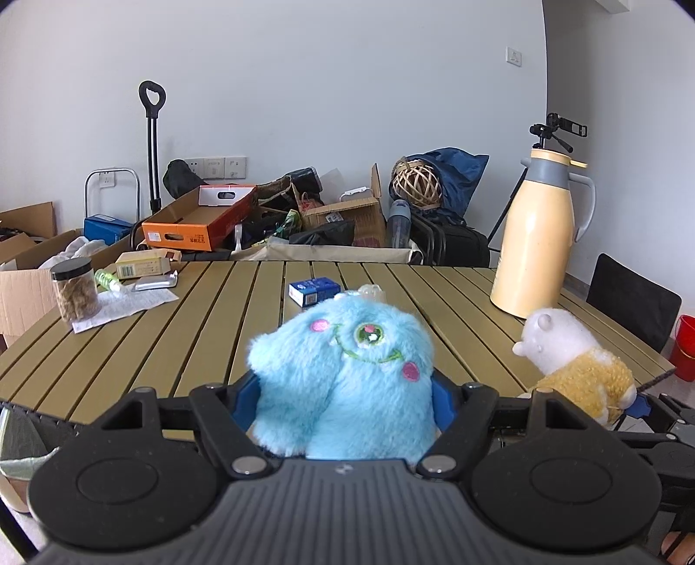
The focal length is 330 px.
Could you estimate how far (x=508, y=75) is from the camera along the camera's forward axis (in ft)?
3.78

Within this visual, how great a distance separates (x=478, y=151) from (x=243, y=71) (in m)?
1.06

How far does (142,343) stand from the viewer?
39.0 centimetres

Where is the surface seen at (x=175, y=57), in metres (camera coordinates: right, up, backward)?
(-0.695, 0.952, -0.931)

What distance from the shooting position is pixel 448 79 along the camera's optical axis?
113.6cm

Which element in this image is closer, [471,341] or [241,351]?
[241,351]

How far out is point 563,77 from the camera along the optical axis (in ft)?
4.59

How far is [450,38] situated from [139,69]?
1.35m

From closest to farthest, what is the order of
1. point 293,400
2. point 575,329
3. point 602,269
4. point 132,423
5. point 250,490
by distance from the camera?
point 250,490
point 132,423
point 293,400
point 575,329
point 602,269

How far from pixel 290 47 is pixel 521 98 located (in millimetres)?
1088

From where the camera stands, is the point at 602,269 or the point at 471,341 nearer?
the point at 471,341

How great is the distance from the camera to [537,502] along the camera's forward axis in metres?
0.04

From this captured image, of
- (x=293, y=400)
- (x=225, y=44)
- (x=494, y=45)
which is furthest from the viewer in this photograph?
(x=494, y=45)

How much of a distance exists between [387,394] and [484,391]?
0.04 meters

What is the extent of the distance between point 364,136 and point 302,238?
2.141ft

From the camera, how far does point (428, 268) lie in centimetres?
78.2

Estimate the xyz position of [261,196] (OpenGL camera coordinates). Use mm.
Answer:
(-308, 346, -1129)

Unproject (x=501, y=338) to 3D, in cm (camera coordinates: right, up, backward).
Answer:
(25.0, -7.7, -47.3)

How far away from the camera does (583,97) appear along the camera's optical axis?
57.00 inches

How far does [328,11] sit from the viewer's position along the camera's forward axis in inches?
37.86

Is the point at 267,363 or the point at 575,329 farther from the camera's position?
the point at 575,329

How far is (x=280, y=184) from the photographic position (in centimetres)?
114.2

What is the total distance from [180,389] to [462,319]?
0.44 m
